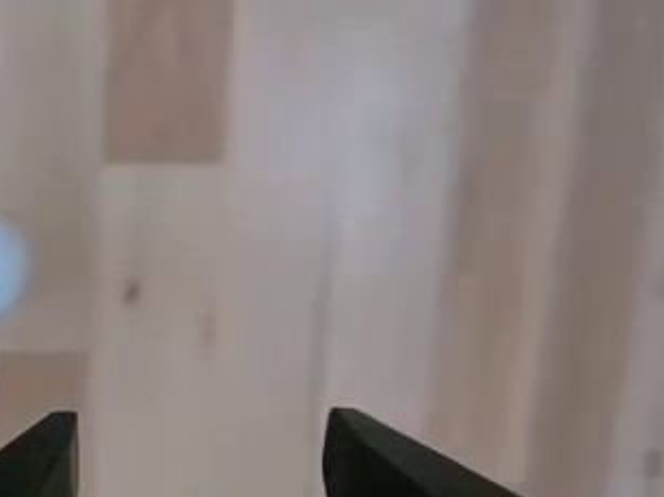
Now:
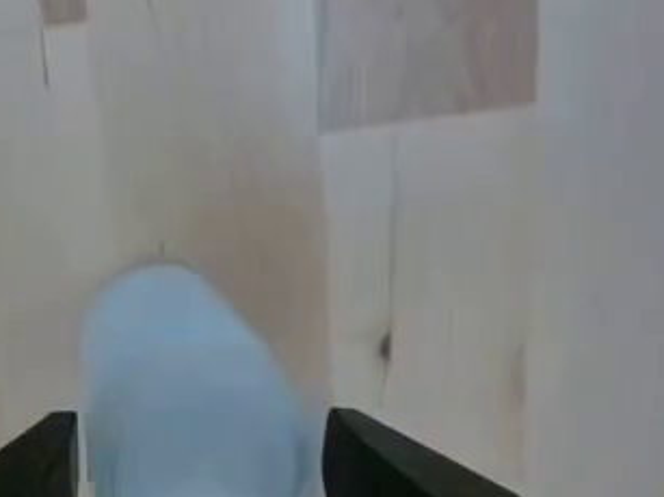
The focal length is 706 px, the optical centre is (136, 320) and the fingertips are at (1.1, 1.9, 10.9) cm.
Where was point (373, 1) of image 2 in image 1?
[136, 97]
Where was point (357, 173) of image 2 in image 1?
[124, 193]
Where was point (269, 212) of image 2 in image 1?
[71, 204]
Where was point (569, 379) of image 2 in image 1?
[242, 334]
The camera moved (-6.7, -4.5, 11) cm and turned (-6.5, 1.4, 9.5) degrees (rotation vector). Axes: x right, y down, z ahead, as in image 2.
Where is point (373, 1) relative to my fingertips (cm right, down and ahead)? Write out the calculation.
Match in image 1: (136, 97)
Lens distortion: small
Without the rotation = (136, 97) rotated by (6.5, -1.4, -9.5) degrees = (73, 10)
Parallax in x = 73 - 373 = -300 px
Pixels from centre = 73 - 136 = -63 px
Depth = (focal length * move right - pixels from centre * move ahead) / parallax = (706 * (-6.7) - (-63) * 11) / (-300) = (-4730.2 - (-693)) / (-300) = -4037.2 / (-300) = 13.5 cm
Right of the camera = (x - centre x) * depth / focal length = (373 - 136) * 13.5 / 706 = 4.5 cm
Down from the camera = (y - centre y) * depth / focal length = (1 - 320) * 13.5 / 706 = -6.1 cm
Offset = (right, down, depth) - fingertips = (4.5, -6.1, 13.5) - (1.1, 1.9, 10.9) = (3.4, -8.0, 2.6) cm
Between the fingers? no
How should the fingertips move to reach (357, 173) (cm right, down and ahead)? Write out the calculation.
Match in image 1: (124, 193)
Lens distortion: small
Without the rotation = (124, 193) rotated by (6.5, -1.4, -9.5) degrees = (78, 114)
Parallax in x = 78 - 357 = -279 px
Pixels from centre = 78 - 136 = -58 px
Depth = (focal length * move right - pixels from centre * move ahead) / parallax = (706 * (-6.7) - (-58) * 11) / (-279) = (-4730.2 - (-638)) / (-279) = -4092.2 / (-279) = 14.7 cm
Right of the camera = (x - centre x) * depth / focal length = (357 - 136) * 14.7 / 706 = 4.6 cm
Down from the camera = (y - centre y) * depth / focal length = (173 - 320) * 14.7 / 706 = -3.1 cm
Offset = (right, down, depth) - fingertips = (4.6, -3.1, 14.7) - (1.1, 1.9, 10.9) = (3.5, -5.0, 3.8) cm
Between the fingers? no
